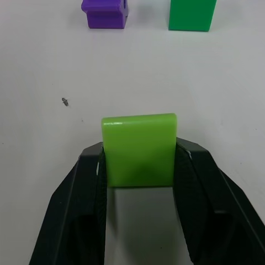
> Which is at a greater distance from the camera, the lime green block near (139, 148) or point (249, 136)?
Point (249, 136)
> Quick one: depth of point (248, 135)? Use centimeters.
Around 11 centimeters
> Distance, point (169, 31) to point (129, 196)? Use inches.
Around 5 inches
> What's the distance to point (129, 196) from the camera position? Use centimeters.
Around 9 centimeters
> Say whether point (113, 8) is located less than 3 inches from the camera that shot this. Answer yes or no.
No
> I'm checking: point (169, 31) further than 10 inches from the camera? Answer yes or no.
No
